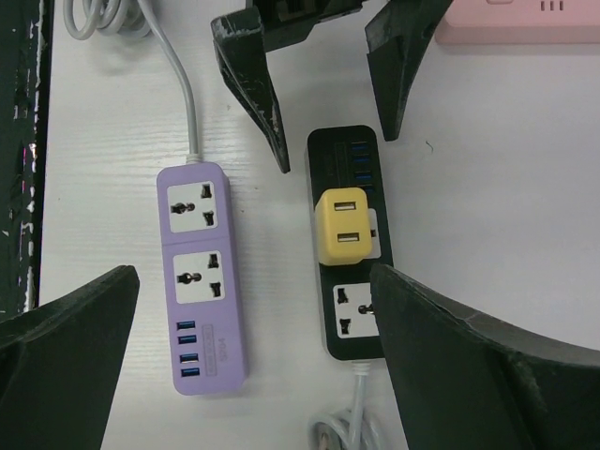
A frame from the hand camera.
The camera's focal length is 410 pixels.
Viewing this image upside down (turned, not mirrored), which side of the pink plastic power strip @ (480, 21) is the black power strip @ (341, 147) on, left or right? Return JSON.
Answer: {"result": "right"}
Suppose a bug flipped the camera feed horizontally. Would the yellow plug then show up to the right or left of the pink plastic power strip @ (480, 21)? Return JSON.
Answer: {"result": "right"}
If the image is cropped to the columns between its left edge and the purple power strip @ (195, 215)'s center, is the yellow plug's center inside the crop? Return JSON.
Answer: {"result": "no"}
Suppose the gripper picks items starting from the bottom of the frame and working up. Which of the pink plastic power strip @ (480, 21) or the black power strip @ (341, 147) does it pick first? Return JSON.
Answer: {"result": "the black power strip"}
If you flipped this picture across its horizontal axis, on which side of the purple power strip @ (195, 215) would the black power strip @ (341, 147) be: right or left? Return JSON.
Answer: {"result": "right"}
